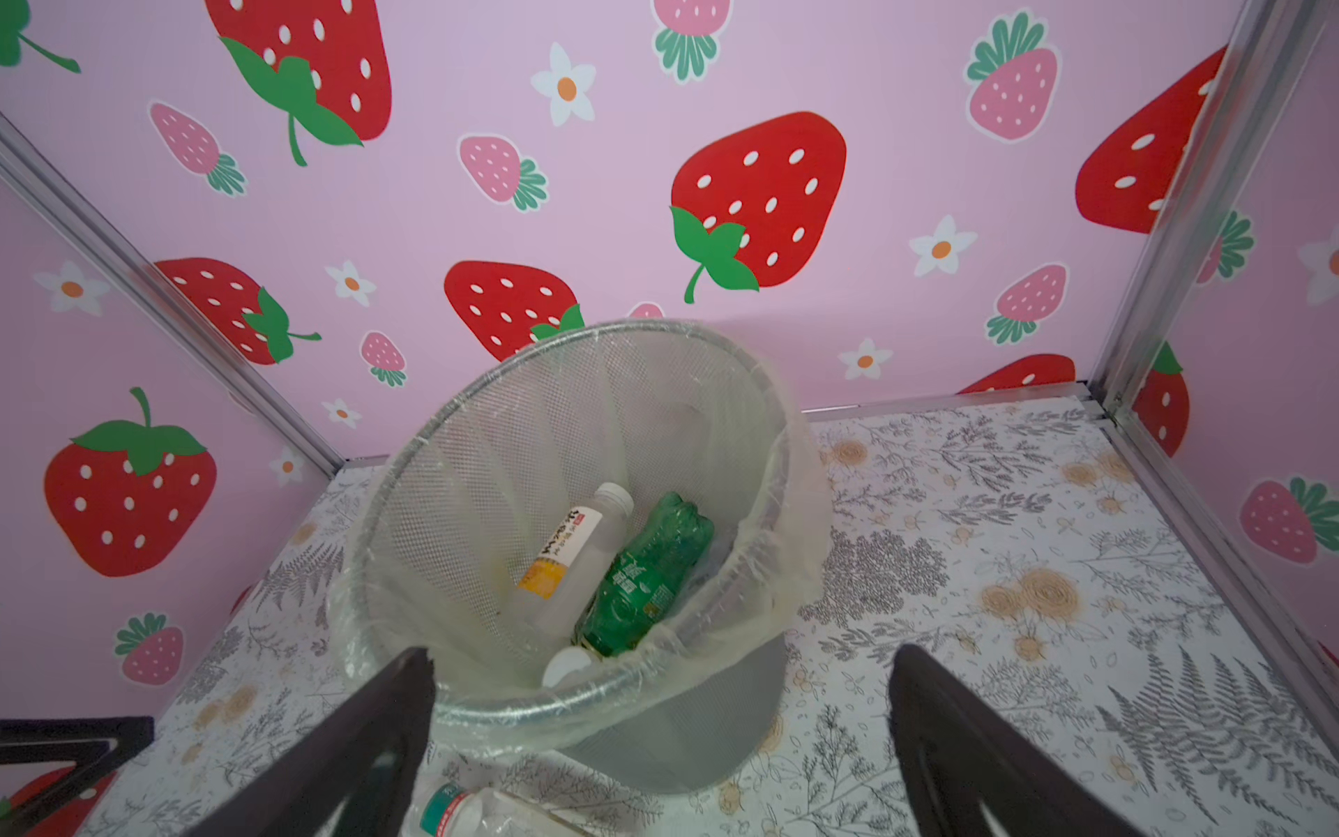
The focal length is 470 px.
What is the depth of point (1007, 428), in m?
0.548
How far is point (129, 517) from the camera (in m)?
0.616
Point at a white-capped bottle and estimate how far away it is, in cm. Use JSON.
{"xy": [551, 597], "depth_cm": 36.8}
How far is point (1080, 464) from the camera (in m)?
0.495
